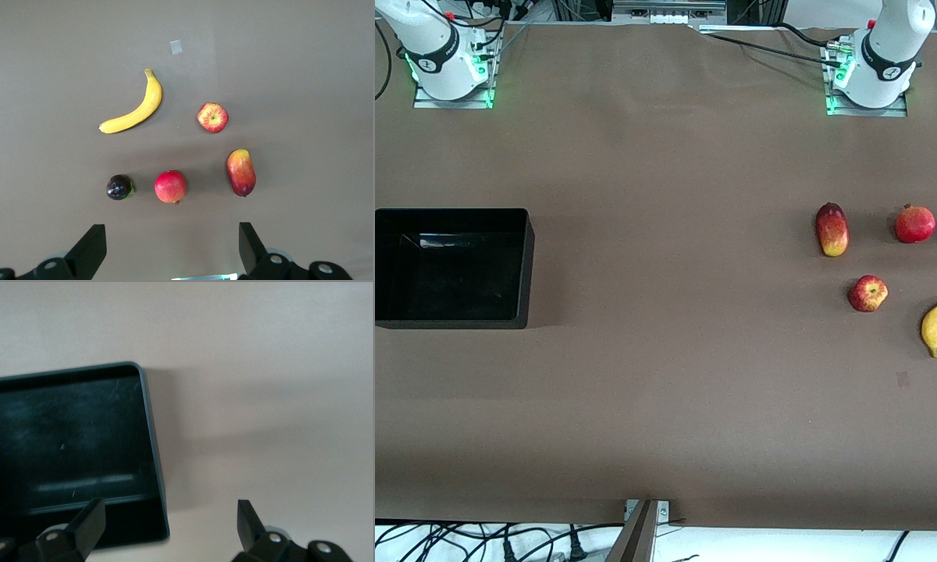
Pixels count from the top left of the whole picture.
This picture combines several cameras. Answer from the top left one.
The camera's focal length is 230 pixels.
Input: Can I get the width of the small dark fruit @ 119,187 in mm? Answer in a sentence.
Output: The estimated width of the small dark fruit @ 119,187 is 60 mm.
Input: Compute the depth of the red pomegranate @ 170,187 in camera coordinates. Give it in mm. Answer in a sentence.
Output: From where the picture was taken, the red pomegranate @ 170,187 is about 540 mm away.
